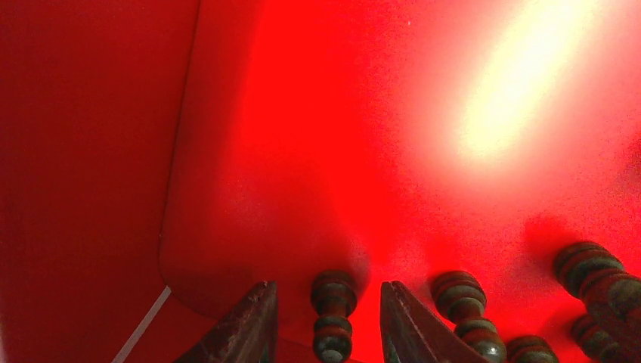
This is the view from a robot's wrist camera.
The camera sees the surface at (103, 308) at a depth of 0.081 metres.
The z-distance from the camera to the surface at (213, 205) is 0.101 metres.
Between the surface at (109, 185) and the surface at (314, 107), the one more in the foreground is the surface at (109, 185).
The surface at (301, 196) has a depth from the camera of 0.098 metres.
